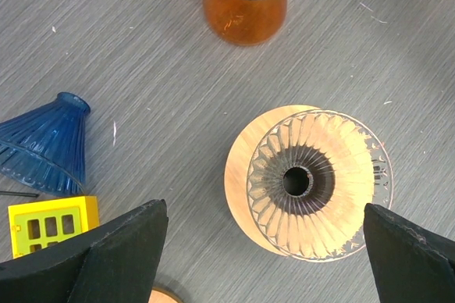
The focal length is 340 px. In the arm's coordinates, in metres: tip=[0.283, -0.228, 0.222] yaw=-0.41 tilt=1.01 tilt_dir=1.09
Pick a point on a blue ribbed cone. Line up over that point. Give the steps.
Blue ribbed cone: pixel (30, 147)
Spot straight below the gripper: (249, 210)
Offset right in the picture ≈ -0.169 m
Offset up in the picture ≈ 0.047 m
Picture right, in the arm's axes = (cos(yaw), sin(yaw)) = (cos(-0.41), sin(-0.41)) = (0.917, -0.399)
Picture up, in the arm's axes = (-sin(yaw), cos(yaw)) = (0.399, 0.917)
Move = offset right × picture right + offset up × picture up = -0.169 × (0.917, -0.399) + 0.047 × (0.399, 0.917) = (-0.136, 0.111) m
Target = tip + move = (0.283, -0.228) + (-0.136, 0.111) = (0.147, -0.117) m
Distance to move = √((-0.136)² + 0.111²) = 0.176 m
Lined up before moving (within 0.02 m)? 0.176 ≥ 0.02, so no
